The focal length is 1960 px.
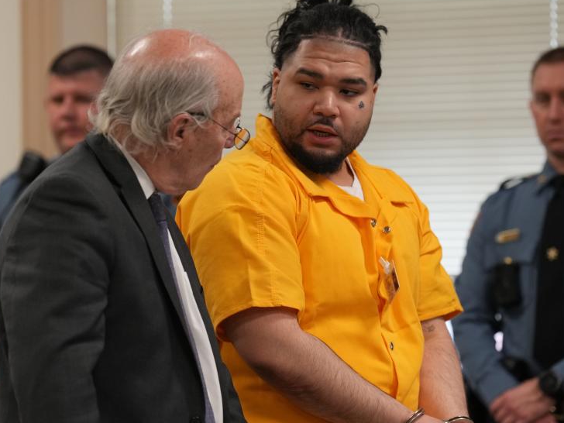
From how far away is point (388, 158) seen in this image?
24.4ft

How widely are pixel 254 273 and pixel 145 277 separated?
1.68 ft

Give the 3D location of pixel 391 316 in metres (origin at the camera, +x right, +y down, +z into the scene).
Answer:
(0.21, 0.20, 3.76)

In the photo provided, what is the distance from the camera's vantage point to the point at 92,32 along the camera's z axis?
25.1 feet

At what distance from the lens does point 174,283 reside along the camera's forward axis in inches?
118

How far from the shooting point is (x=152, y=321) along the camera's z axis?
9.40 ft

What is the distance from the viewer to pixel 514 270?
6.13 metres

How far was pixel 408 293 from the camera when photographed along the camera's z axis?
12.5 ft

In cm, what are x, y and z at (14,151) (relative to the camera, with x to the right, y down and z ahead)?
(-102, -23, 751)

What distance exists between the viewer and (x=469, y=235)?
6.58m

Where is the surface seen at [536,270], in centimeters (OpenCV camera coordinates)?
(79, 18, 609)

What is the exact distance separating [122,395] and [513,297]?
3373 millimetres

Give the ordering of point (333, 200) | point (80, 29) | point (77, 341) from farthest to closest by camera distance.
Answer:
point (80, 29) > point (333, 200) > point (77, 341)

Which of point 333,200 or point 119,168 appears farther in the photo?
point 333,200

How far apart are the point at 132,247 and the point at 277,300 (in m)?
0.52

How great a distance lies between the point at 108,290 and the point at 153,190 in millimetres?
334

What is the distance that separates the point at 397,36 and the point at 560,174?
1.32m

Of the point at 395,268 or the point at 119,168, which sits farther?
the point at 395,268

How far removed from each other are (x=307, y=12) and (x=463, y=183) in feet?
11.9

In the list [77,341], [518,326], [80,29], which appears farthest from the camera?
[80,29]

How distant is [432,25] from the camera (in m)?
7.36

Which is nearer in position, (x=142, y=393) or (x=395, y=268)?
(x=142, y=393)

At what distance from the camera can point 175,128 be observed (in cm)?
305
